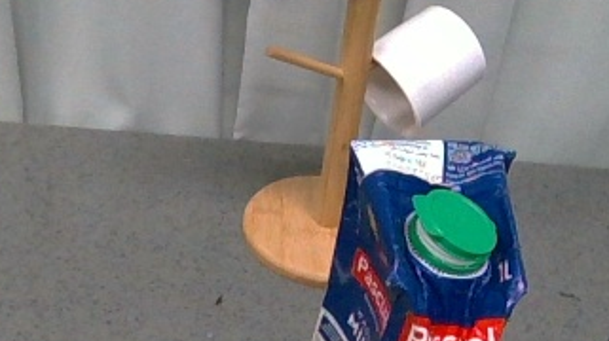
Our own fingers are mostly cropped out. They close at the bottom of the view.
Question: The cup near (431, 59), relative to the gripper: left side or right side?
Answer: right

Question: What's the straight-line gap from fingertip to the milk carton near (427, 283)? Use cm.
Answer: around 18.3 cm

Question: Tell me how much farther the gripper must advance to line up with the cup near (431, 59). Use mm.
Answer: around 406 mm

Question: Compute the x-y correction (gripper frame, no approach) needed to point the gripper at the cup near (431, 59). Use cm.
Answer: right 13.6 cm, down 10.7 cm

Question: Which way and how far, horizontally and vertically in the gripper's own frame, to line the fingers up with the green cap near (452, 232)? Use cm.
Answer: right 7.5 cm, down 8.0 cm

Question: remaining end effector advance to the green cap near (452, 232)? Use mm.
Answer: around 150 mm

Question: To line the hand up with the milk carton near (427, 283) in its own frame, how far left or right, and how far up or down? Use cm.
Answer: right 6.7 cm, down 9.6 cm

